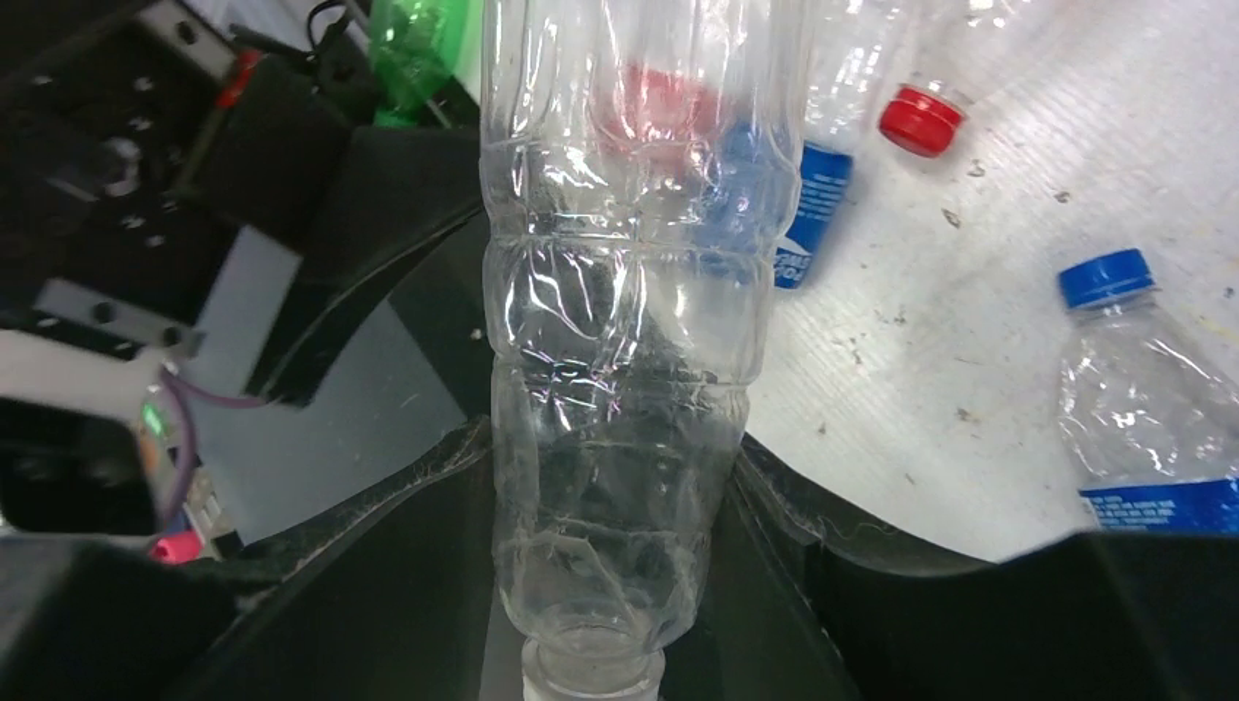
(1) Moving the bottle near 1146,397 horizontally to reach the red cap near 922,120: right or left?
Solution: Left
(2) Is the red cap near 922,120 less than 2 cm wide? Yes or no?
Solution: No
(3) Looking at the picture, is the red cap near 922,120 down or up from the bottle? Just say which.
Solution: Up
